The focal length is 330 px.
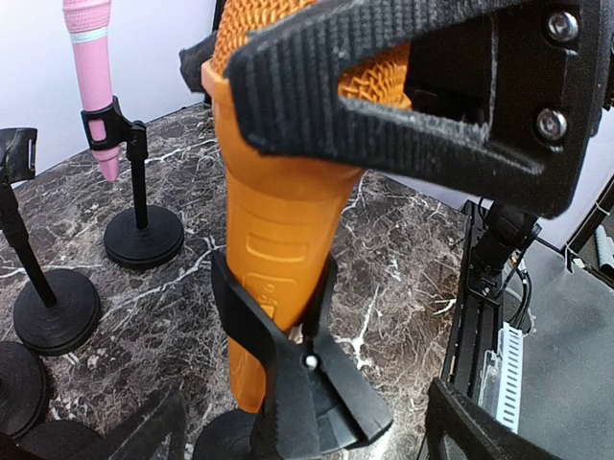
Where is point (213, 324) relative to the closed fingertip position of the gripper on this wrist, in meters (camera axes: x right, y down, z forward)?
(-0.096, 0.048, 0.250)

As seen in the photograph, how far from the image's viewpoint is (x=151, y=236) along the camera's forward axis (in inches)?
15.41

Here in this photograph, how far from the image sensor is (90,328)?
0.289 m

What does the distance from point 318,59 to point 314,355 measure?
8.2cm

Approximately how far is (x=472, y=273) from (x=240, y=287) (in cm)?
48.3

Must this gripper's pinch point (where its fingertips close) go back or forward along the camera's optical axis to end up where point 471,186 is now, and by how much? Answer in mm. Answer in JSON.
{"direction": "back", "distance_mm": 34}

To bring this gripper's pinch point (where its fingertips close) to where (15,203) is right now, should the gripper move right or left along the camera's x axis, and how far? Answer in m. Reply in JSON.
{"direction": "left", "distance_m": 0.235}

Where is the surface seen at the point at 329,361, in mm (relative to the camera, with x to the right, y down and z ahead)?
(9, 40, 95)

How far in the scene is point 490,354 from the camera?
36.8cm

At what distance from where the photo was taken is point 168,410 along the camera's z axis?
8.0cm

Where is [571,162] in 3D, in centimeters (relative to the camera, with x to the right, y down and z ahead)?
(6.1, -1.5, 5.5)

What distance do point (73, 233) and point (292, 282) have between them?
42.5 cm

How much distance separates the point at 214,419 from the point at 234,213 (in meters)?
0.249

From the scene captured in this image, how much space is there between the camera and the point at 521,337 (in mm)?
400

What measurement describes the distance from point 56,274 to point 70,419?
173mm

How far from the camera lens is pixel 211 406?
10.73 inches

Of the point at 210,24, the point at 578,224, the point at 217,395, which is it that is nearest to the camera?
the point at 217,395

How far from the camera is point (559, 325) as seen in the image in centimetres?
43.3

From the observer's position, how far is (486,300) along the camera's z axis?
44.5cm

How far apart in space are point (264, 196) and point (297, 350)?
47 mm

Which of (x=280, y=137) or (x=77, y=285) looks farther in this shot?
(x=77, y=285)

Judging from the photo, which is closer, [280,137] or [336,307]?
[280,137]

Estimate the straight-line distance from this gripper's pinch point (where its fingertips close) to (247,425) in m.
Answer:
0.209

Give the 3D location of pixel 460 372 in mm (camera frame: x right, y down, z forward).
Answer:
(199, 174, 347)

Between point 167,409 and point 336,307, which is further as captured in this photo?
point 336,307

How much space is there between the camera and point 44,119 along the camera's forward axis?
446 mm

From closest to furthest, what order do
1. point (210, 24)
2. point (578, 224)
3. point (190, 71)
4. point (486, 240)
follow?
point (190, 71) → point (486, 240) → point (578, 224) → point (210, 24)
